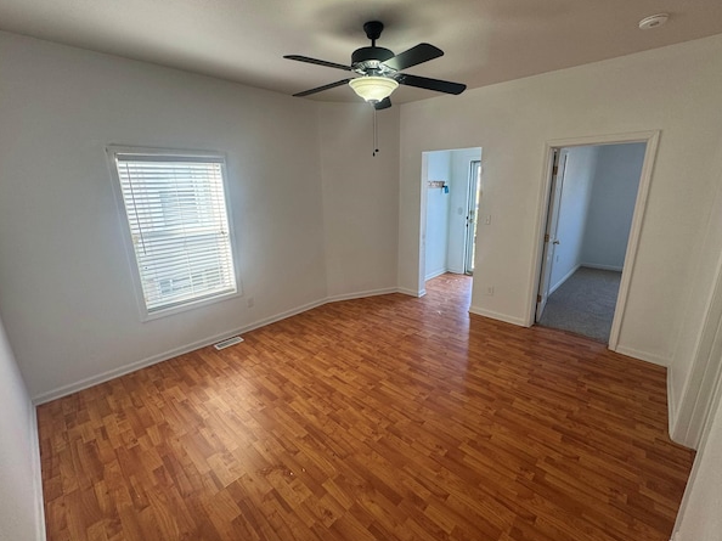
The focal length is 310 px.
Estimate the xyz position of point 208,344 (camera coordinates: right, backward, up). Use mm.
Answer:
(-1690, -3499, -818)

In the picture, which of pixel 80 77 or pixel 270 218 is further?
pixel 270 218

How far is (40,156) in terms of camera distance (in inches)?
93.2

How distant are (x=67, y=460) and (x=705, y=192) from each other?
5.09 meters

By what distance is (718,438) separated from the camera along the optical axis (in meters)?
1.15

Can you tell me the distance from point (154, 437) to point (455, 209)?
530 centimetres

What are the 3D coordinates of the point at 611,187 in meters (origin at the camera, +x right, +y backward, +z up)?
(4.97, -5.83, 1.64)

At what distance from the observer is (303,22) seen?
6.59 ft

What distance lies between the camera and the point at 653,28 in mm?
2027

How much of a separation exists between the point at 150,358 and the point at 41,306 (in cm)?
94

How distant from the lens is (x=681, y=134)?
7.93ft

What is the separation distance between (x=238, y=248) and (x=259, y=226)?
0.36 m

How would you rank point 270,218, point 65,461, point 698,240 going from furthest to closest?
point 270,218 → point 698,240 → point 65,461

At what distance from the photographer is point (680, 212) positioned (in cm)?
254

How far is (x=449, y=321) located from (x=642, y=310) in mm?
1915

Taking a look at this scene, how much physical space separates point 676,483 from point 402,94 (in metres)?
4.12

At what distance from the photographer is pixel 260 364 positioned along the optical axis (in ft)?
10.2

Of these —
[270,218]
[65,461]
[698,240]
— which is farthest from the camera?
[270,218]

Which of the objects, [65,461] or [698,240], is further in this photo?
[698,240]

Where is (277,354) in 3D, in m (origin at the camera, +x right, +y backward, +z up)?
(-0.87, -3.28, -0.88)

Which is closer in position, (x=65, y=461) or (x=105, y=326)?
(x=65, y=461)

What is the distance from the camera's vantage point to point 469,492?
1747mm

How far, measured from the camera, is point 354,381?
2782 millimetres
